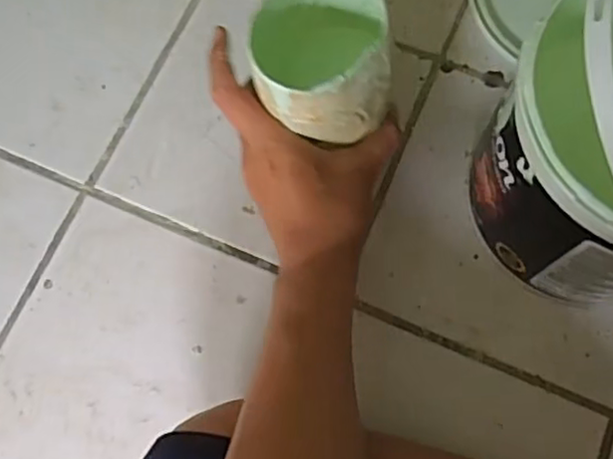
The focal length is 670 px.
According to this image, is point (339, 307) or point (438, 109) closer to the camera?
point (339, 307)

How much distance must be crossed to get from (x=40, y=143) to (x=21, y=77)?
0.067 meters

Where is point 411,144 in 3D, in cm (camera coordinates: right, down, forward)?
(8.5, -6.9, 54.0)

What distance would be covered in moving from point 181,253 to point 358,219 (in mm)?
167

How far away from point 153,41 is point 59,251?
0.635 ft

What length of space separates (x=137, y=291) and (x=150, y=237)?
1.66 inches

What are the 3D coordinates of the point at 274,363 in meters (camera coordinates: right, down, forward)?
(-0.017, 0.071, 0.361)

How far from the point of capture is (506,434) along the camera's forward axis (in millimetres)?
473

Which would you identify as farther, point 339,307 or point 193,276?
point 193,276

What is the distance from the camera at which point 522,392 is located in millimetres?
483

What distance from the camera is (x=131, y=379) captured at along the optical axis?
0.504 meters

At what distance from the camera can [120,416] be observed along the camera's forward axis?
0.498 meters

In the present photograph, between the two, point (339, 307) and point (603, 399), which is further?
point (603, 399)

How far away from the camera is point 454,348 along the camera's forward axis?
1.621 feet

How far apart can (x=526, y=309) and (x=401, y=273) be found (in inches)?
3.79

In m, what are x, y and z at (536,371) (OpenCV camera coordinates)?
(0.167, 0.103, 0.486)

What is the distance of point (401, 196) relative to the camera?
525 millimetres

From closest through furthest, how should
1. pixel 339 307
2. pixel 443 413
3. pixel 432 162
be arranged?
1. pixel 339 307
2. pixel 443 413
3. pixel 432 162

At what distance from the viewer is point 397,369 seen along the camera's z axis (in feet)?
1.584

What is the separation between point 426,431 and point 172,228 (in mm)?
241

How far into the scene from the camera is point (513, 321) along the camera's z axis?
49.5cm

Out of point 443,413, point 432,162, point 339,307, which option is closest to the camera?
point 339,307

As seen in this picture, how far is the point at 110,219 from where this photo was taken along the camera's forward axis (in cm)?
53.4
